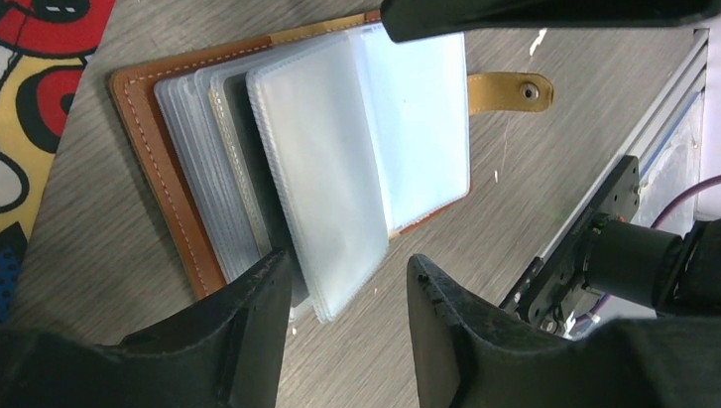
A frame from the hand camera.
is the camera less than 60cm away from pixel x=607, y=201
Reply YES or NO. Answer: YES
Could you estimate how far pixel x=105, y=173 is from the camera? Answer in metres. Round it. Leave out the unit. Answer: 0.13
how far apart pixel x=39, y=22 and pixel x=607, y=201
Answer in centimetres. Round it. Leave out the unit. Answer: 40
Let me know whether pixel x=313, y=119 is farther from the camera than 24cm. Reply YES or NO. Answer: NO
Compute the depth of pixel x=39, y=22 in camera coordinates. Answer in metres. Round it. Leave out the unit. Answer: 0.11
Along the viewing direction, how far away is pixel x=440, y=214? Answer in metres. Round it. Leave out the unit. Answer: 0.24
